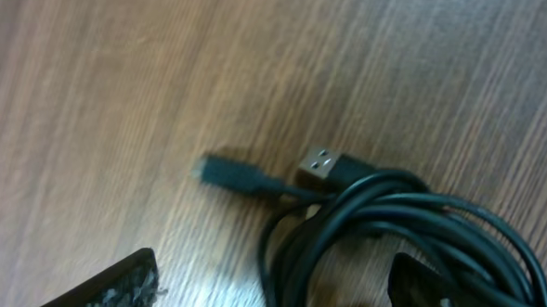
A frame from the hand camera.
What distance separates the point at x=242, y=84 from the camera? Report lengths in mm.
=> ~131 mm
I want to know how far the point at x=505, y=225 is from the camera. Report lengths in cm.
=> ~10.5 cm
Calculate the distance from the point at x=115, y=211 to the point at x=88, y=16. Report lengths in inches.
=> ~3.7 in
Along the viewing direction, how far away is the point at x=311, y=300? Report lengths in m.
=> ~0.122 m
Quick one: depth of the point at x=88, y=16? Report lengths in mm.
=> ~147 mm
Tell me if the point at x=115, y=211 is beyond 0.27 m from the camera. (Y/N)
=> N
